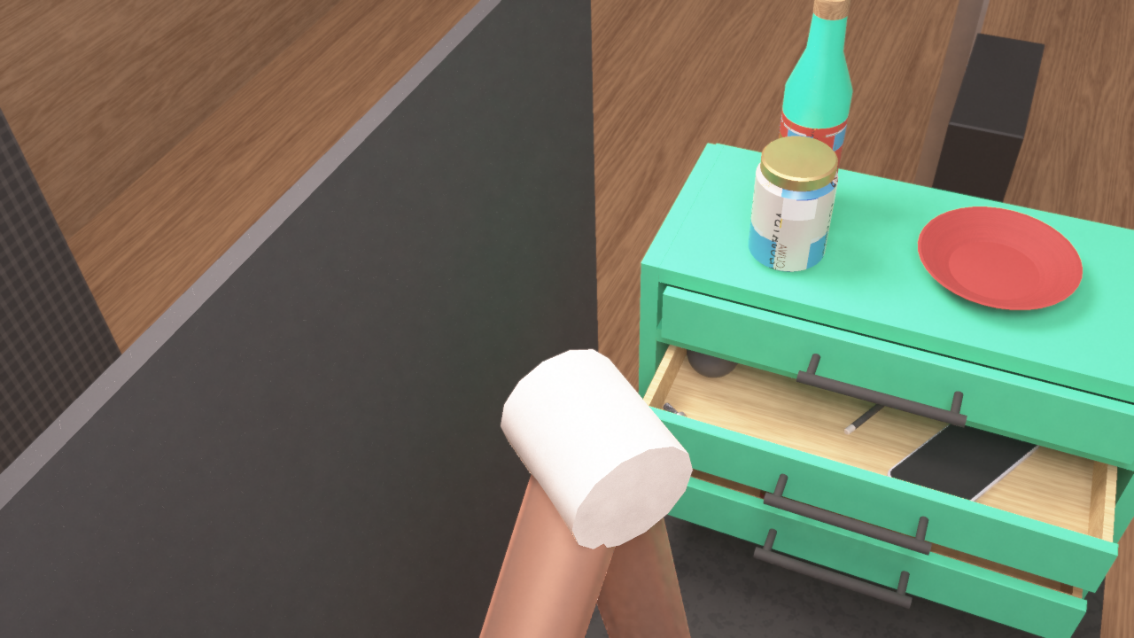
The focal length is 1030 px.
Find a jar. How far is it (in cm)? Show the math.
Position in the image: (793, 203)
Edges: (779, 270), (804, 136)
Size in the image = √((804 − 779)² + (270 − 136)²) = 136 px
True size ≈ 12.4 cm
Depth = focal length × true size / size in the image = 1030 × 12.4 / 136 = 93.9 cm
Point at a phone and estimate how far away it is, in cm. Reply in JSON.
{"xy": [963, 461], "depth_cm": 99.2}
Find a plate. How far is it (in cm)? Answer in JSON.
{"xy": [999, 258], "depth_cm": 96.5}
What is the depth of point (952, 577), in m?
0.953
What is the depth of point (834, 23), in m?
0.877
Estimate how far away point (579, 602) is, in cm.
59.9
